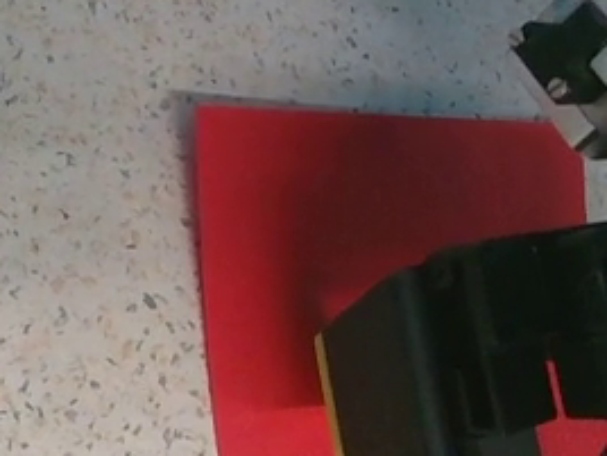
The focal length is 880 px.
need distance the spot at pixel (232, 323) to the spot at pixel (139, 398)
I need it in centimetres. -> 3.7 centimetres
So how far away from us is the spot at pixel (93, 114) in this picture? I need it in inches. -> 9.5 inches
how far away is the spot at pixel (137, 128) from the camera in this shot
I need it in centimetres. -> 25.0 centimetres
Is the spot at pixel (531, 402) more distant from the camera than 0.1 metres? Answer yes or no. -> yes
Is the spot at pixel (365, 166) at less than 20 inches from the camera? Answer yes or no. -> yes
